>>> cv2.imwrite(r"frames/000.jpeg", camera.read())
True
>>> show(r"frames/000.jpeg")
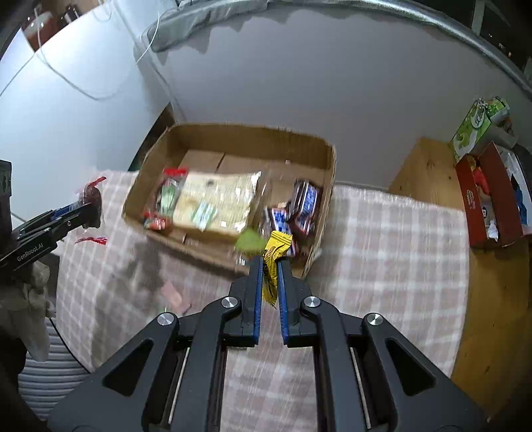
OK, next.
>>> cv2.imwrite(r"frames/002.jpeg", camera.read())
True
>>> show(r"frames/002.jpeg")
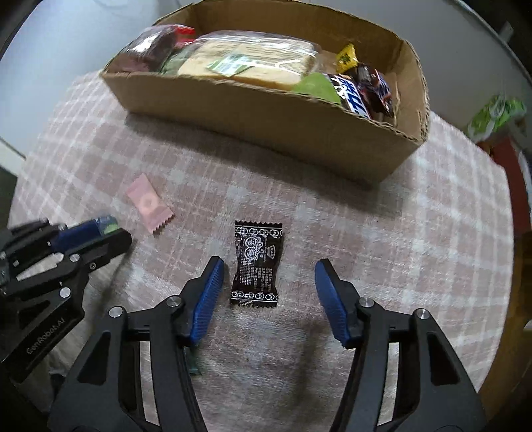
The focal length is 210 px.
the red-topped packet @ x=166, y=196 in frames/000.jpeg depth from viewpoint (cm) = 26
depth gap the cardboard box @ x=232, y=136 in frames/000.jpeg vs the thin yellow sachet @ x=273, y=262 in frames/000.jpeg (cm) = 16
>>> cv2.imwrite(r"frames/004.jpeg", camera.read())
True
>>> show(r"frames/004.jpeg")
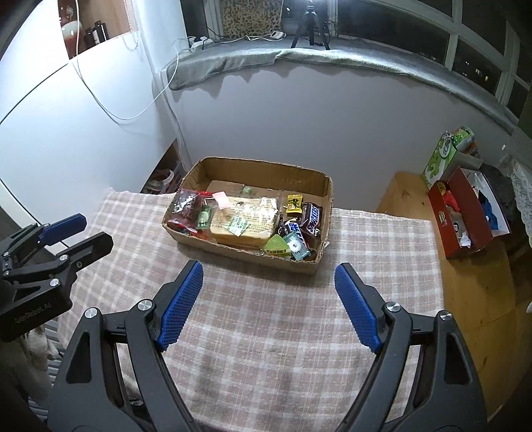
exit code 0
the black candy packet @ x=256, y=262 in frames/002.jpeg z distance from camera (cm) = 12
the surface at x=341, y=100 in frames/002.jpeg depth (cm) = 12
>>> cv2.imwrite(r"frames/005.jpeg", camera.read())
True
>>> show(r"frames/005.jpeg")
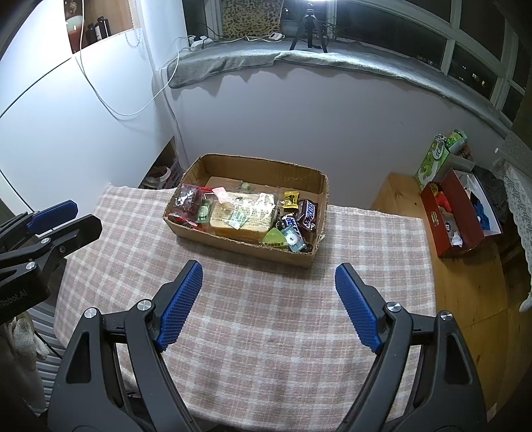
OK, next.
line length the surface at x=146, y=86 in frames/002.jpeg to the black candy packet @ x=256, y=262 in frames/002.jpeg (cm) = 14
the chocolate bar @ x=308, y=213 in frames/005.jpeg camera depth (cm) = 34
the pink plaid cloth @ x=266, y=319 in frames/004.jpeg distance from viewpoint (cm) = 27
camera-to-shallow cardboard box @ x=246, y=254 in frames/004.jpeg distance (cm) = 28
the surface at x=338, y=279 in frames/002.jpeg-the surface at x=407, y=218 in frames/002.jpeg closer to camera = surface at x=338, y=279 in frames/002.jpeg
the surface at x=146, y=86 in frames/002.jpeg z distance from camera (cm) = 11
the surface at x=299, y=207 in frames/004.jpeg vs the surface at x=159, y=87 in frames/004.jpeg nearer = surface at x=299, y=207 in frames/004.jpeg
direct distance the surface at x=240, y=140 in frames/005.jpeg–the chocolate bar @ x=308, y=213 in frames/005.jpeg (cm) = 57
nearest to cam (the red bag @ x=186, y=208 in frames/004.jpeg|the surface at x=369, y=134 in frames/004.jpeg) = red bag @ x=186, y=208 in frames/004.jpeg
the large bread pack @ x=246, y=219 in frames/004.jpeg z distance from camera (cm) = 33
